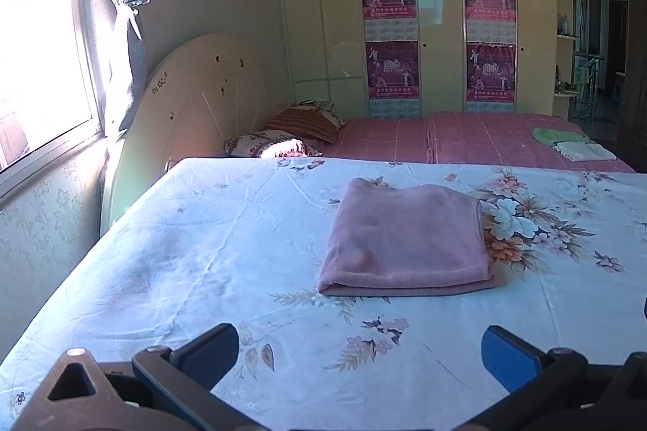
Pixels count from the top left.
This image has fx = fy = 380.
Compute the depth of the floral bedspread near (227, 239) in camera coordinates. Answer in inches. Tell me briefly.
I'd say 25.7 inches.
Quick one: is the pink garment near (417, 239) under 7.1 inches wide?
No.
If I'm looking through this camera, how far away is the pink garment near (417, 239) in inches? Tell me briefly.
It's roughly 22.6 inches from the lens.
